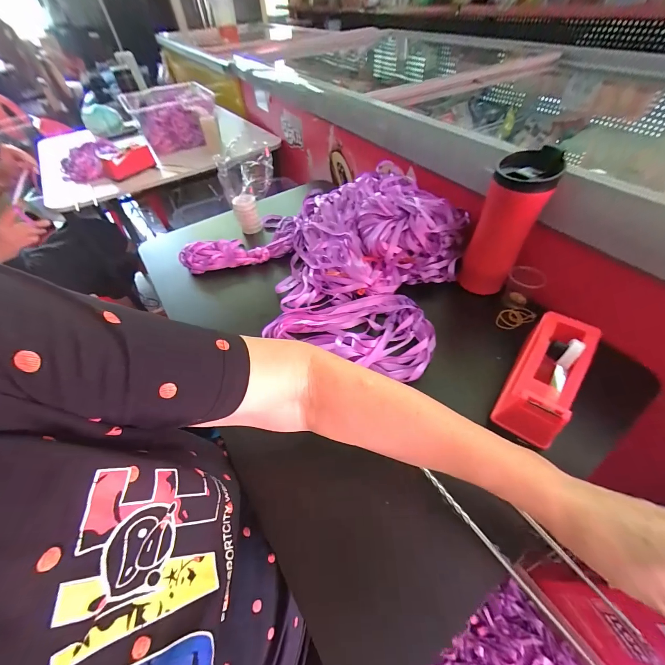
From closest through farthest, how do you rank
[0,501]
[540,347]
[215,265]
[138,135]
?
[0,501] < [540,347] < [215,265] < [138,135]

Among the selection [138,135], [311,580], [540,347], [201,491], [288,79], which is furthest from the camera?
[138,135]

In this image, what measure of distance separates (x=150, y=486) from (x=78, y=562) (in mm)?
46

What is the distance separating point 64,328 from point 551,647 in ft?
2.63

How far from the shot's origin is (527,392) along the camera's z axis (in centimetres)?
29.9

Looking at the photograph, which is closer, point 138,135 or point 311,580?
point 311,580

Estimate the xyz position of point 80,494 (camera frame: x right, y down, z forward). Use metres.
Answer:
(-0.132, 0.085, 0.154)

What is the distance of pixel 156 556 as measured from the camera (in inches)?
7.65

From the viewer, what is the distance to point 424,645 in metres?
0.24

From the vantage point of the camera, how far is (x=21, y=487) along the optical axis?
13.5cm

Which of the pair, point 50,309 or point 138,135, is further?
point 138,135

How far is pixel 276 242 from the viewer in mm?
591

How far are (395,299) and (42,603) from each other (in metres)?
0.45

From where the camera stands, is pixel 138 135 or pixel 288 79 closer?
pixel 288 79

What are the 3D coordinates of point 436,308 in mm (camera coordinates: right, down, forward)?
(175, -42, 488)

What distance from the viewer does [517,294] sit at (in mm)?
462

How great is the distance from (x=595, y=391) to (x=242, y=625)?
0.49m

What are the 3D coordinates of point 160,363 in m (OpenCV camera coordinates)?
(-0.117, 0.021, 0.198)

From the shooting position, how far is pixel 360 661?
0.24 metres

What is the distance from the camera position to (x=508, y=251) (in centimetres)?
42.1

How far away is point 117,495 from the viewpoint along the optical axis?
172 mm

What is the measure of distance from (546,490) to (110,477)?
28.8 cm

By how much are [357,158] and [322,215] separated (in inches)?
14.68
